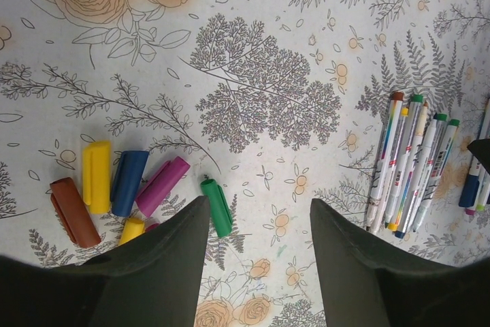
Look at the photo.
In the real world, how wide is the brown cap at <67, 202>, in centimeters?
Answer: Best guess: 1.4 centimeters.
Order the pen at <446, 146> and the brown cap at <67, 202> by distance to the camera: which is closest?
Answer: The brown cap is closer to the camera.
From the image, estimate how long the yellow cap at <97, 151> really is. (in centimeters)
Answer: Approximately 4.1 centimeters.
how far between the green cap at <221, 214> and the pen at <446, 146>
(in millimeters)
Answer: Estimated: 257 millimeters.
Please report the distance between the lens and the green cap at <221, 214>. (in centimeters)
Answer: About 20.4 centimeters from the camera.
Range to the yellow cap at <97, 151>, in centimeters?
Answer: I'd estimate 15.9 centimeters.
